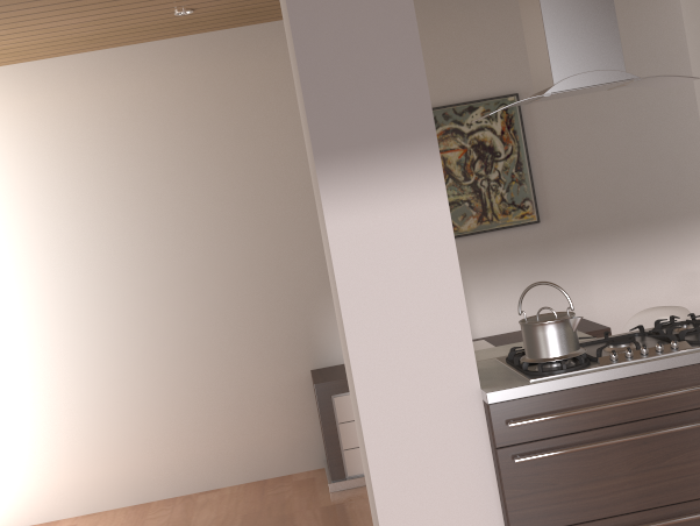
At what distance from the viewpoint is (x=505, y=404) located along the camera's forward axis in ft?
10.7

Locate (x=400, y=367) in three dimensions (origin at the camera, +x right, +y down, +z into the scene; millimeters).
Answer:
(162, 333, 3315)

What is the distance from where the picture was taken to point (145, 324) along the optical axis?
6159mm

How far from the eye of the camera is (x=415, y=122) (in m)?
3.28

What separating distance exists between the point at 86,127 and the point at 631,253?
134 inches

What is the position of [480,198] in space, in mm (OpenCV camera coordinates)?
(796, -393, 6265)

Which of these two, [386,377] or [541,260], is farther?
[541,260]

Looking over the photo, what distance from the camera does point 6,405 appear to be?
20.1ft

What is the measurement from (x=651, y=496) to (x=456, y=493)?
2.04ft

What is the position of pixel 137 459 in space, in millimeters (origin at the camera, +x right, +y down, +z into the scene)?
(-1269, 1170, 6198)

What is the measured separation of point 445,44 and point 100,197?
2.26 m

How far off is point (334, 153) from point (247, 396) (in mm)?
3232

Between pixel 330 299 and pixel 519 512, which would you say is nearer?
pixel 519 512

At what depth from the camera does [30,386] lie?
241 inches

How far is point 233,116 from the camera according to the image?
6.14m

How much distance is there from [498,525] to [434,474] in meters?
0.27

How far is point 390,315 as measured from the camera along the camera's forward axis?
3.31 meters

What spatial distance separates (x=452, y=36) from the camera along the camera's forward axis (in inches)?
245

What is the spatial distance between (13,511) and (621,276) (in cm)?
393

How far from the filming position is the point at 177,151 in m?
6.13
